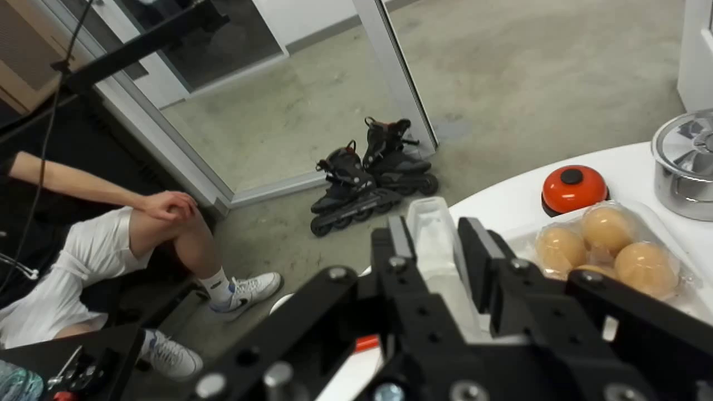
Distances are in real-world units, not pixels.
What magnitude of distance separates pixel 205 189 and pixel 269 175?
0.355 m

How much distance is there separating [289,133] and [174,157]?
729mm

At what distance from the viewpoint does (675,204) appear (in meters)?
0.412

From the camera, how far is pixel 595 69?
178.0 centimetres

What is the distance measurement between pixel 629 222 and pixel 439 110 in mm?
1806

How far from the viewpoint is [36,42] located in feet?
5.074

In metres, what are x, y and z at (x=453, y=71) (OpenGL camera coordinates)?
(0.546, 0.729, -2.296)

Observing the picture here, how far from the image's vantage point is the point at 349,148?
1.861m

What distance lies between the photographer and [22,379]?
0.509 meters

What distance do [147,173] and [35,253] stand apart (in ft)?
2.608

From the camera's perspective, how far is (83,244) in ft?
4.176

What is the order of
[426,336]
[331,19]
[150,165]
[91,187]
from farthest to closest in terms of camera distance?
[331,19] → [150,165] → [91,187] → [426,336]

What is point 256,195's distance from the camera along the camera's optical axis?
7.388 feet

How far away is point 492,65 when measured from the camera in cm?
215.8

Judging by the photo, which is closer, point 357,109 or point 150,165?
point 150,165

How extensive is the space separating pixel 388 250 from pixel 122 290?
1.662 m

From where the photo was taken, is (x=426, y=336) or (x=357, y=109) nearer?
(x=426, y=336)

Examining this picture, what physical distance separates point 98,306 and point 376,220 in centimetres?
105.2

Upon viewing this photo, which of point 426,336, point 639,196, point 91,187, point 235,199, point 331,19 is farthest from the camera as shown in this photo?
point 331,19

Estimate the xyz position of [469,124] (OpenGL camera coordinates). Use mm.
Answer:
(531, 360, -1913)

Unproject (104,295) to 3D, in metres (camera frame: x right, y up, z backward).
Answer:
(-0.819, -0.307, -1.332)

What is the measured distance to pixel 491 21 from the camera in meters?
2.491
